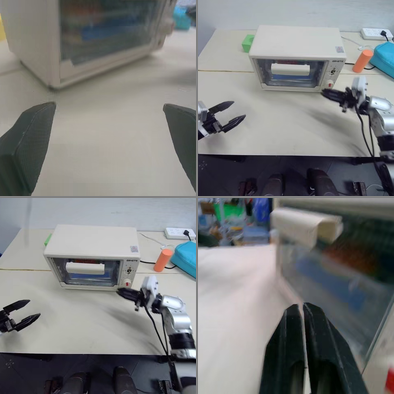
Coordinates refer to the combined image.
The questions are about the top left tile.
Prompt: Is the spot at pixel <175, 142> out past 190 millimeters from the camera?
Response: no

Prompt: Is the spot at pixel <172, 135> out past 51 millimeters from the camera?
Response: yes

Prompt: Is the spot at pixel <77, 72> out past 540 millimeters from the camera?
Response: no

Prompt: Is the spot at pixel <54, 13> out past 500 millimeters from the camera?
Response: no

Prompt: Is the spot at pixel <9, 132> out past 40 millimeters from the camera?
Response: yes

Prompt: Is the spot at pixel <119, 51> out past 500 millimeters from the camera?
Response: no

